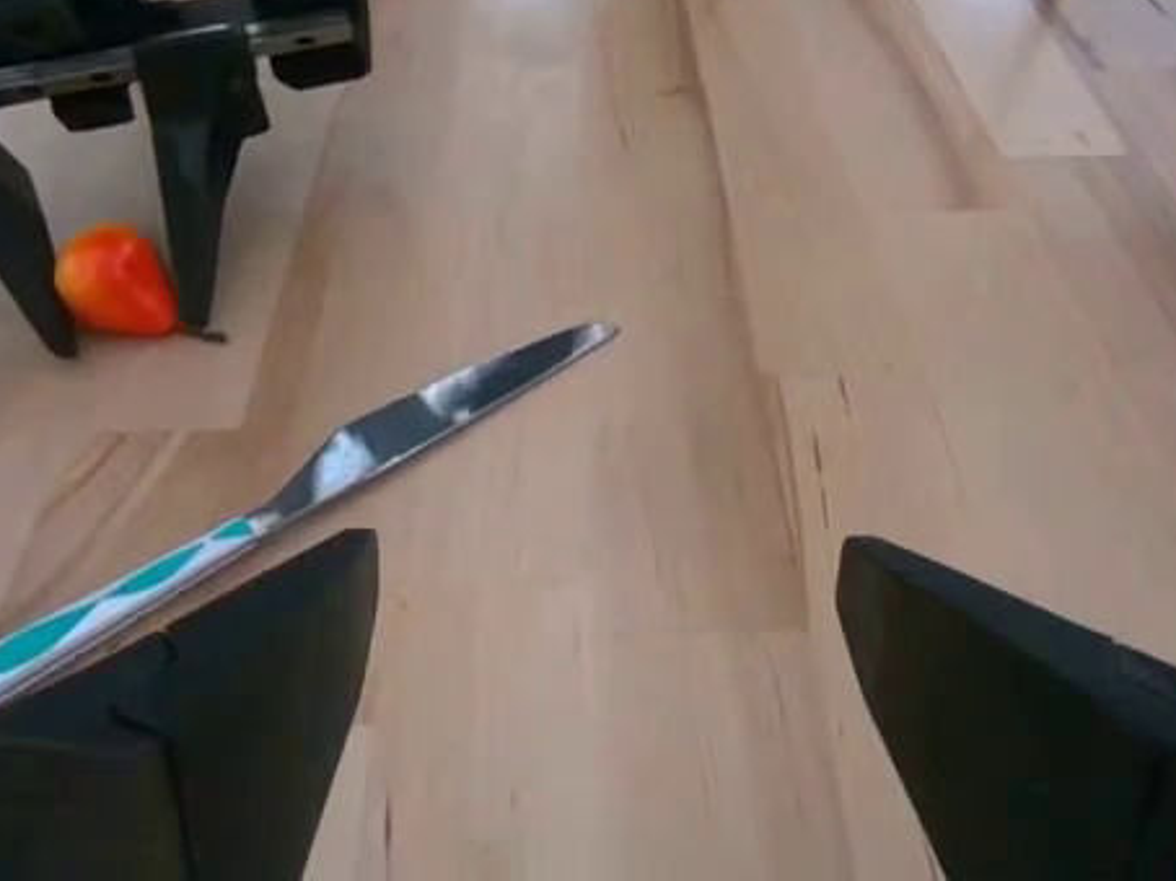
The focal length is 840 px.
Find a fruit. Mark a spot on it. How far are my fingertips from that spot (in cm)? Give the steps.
Where the fingertips would meet: at (625, 564), depth ≈ 10.9 cm
Fruit: at (120, 278), depth ≈ 23.9 cm
Ahead = object depth − fingertip depth = 23.9 − 10.9 = 13.0 cm
Right of the fingertips ≈ -13.1 cm
Down from the fingertips ≈ -5.9 cm
Straight-line distance = √(ahead² + right² + down²) = √(13.0² + (-13.1)² + (-5.9)²) = 19.4 cm
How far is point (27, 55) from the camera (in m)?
0.231
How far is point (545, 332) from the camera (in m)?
0.241
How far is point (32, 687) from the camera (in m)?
0.185
